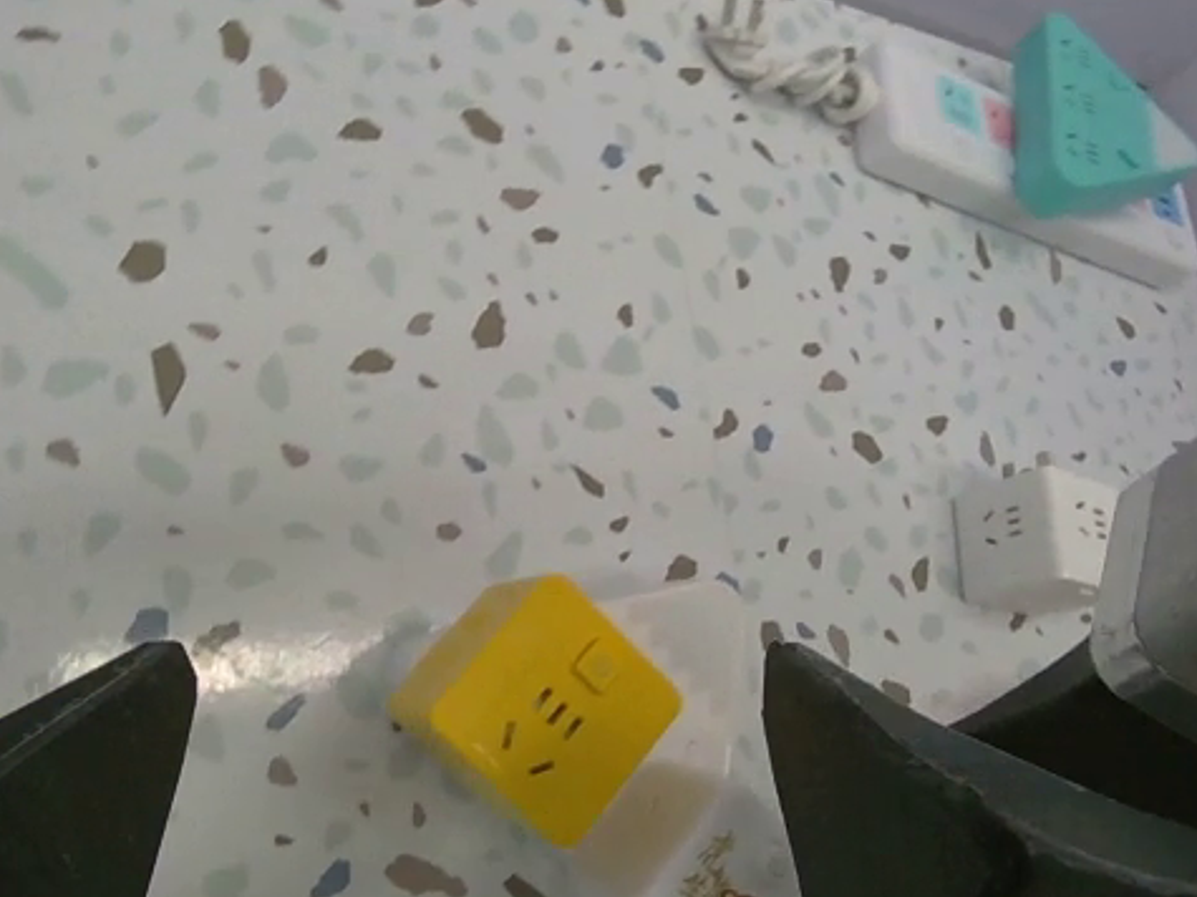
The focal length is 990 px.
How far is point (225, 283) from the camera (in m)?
0.370
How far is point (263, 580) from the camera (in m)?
0.345
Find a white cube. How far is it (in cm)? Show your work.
Pixel: (1034, 527)
Endpoints: (1036, 469), (1036, 611)
Size in pixels = 611 - 469 = 142 px
Physical size ≈ 7.4 cm
Distance from the camera = focal length × physical size / size in pixels = 990 × 7.4 / 142 = 51.6 cm
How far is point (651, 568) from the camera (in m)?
0.424
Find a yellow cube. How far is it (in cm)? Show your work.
Pixel: (530, 694)
Endpoints: (475, 781), (606, 618)
Size in pixels = √((606 - 475)² + (781 - 618)²) = 209 px
Physical size ≈ 6.0 cm
Distance from the camera = focal length × physical size / size in pixels = 990 × 6.0 / 209 = 28.4 cm
